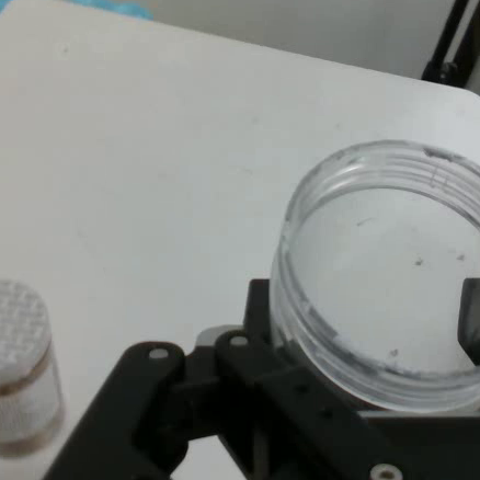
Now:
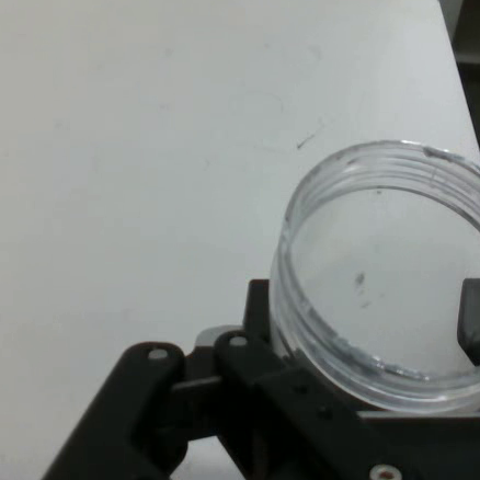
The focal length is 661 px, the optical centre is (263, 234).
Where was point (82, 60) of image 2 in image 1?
[183, 118]
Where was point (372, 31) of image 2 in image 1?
[429, 128]
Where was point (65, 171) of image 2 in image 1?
[166, 220]
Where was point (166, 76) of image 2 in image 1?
[252, 143]
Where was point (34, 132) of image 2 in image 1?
[141, 179]
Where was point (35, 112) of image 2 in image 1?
[143, 161]
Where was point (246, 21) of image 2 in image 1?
[322, 101]
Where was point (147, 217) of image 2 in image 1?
[230, 272]
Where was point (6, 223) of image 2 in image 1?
[117, 259]
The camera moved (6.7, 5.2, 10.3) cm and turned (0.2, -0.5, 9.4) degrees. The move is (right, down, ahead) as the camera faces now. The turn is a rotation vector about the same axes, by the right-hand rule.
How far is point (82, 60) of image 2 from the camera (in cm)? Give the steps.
Same point in image 1: (183, 118)
Lens distortion: small
Without the rotation = (183, 118) rotated by (-0.2, 0.5, -9.4) degrees = (171, 135)
Shift in x = 171 − 82 = 89 px
Pixels from centre = 171 − 263 = -92 px
Depth = (focal length × move right − pixels from centre × move ahead) ÷ shift = (661 × 6.7 − (-92) × 10.3) ÷ 89 = (4428.7 − (-947.6)) ÷ 89 = 5376.3 ÷ 89 = 60.4 cm
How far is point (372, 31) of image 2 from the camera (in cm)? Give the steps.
Same point in image 1: (429, 128)
Lens distortion: small
Without the rotation = (429, 128) rotated by (-0.2, 0.5, -9.4) degrees = (416, 104)
Shift in y = 104 − 31 = 73 px
Pixels from centre = 104 − 234 = -130 px
Depth = (focal length × move down − pixels from centre × move ahead) ÷ shift = (661 × 5.2 − (-130) × 10.3) ÷ 73 = (3437.2 − (-1339)) ÷ 73 = 4776.2 ÷ 73 = 65.4 cm
